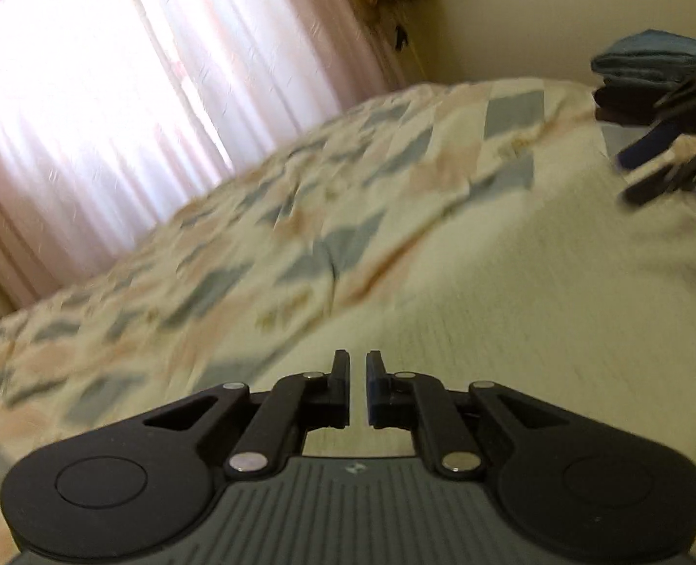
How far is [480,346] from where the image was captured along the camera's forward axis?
226 mm

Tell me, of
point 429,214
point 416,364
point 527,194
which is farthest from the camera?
point 429,214

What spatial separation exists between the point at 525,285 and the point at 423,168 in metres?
0.427

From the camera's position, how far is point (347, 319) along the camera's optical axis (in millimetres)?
353

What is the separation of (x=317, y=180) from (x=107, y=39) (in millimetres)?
1531

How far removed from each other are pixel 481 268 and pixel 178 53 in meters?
1.838

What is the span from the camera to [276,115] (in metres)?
1.752

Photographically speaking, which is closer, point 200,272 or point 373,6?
point 200,272

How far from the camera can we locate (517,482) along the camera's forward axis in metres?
0.052

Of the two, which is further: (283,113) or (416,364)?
(283,113)

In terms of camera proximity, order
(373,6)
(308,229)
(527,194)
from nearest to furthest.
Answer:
1. (527,194)
2. (308,229)
3. (373,6)

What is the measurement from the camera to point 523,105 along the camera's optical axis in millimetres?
615

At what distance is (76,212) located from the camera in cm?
144.5

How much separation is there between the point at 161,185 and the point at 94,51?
839mm

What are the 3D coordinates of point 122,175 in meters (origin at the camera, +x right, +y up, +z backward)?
(-1.134, 0.526, -1.509)

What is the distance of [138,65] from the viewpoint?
1.322 metres

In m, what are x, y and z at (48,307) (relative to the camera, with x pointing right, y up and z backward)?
(-1.014, -0.095, -0.915)

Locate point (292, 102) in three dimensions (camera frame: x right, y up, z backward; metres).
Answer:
(-0.303, 0.963, -1.766)

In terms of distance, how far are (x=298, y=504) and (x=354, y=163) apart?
0.830 m

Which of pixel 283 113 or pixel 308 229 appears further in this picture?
pixel 283 113

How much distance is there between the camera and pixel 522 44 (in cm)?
145.4

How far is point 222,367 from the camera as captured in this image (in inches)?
16.10

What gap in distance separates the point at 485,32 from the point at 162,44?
173.7cm
